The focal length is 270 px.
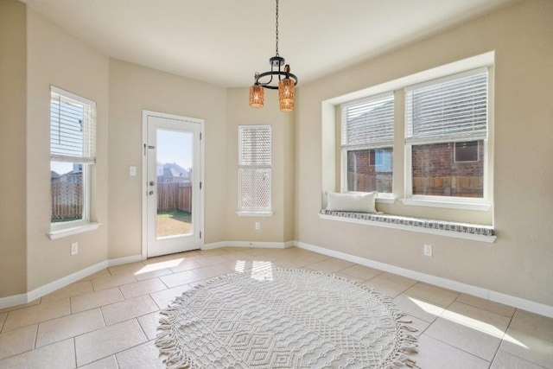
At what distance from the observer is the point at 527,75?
2426mm

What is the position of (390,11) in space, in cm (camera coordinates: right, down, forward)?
(109, -166, 256)

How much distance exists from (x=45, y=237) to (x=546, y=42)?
5.08 m

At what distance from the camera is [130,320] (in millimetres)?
2230

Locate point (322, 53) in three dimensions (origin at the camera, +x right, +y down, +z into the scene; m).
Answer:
(0.59, -1.67, 3.38)

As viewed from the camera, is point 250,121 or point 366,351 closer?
point 366,351

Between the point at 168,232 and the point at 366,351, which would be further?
the point at 168,232

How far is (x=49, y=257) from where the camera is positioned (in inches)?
110

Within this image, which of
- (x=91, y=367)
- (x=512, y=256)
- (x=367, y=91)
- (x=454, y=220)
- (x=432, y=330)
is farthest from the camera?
(x=367, y=91)

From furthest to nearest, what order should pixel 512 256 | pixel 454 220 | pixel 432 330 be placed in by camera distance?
pixel 454 220 → pixel 512 256 → pixel 432 330

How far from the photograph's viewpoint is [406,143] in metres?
3.54

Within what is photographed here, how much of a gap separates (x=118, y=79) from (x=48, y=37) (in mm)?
895

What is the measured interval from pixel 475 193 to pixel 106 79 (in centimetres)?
476

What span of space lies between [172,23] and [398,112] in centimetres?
296

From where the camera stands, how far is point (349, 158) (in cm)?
434

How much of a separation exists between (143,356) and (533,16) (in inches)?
164

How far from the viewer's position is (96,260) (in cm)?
340

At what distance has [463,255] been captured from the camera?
279 cm

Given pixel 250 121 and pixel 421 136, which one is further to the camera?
pixel 250 121

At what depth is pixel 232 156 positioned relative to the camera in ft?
15.1

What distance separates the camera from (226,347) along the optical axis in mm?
1854

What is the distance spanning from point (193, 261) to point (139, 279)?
0.80m

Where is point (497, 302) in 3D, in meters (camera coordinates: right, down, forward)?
(2.12, 1.13, 2.56)
